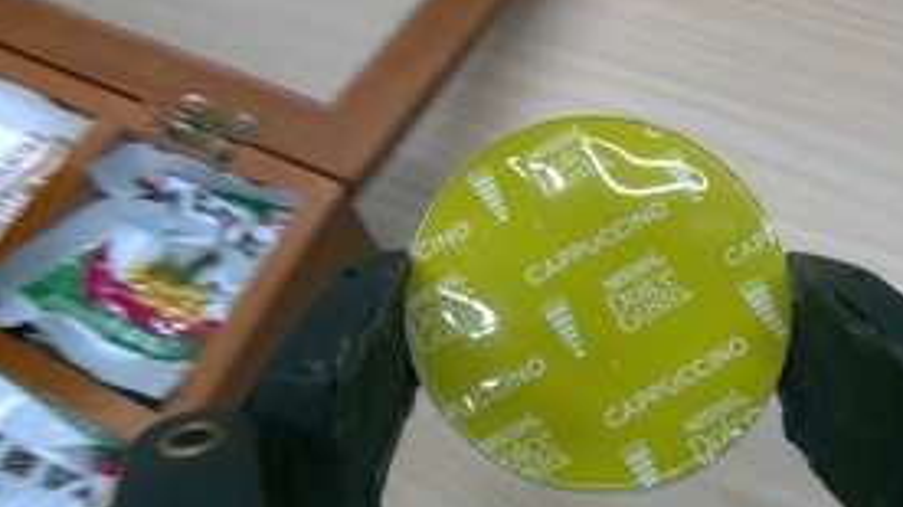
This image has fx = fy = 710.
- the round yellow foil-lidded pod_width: 46 mm.
